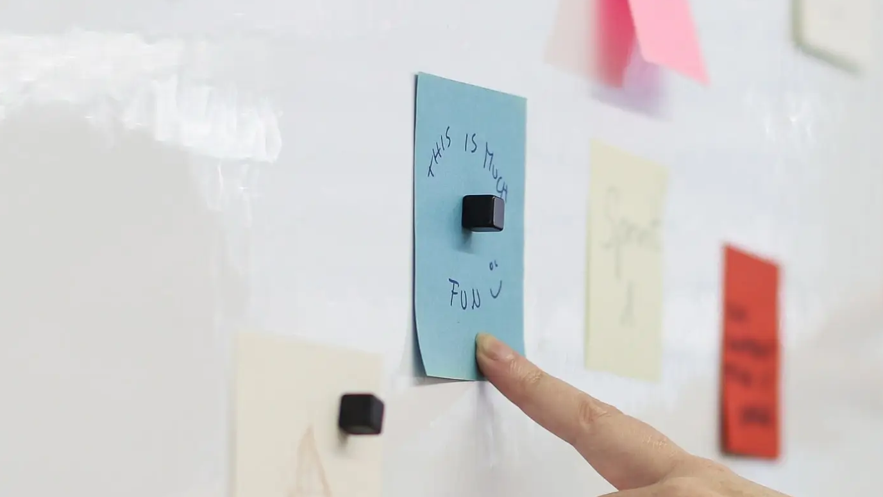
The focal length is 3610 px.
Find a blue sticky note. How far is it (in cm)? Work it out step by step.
Position in the image: (442, 235)
Edge pixels: (465, 379), (468, 85)
Apparent size = √((468 − 465)² + (379 − 85)²) = 294 px
Physical size ≈ 10.7 cm
Distance = focal length × physical size ÷ apparent size = 3610 × 10.7 ÷ 294 = 131.4 cm
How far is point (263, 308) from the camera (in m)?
1.21
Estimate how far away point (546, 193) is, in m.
1.37
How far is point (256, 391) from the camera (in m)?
1.20
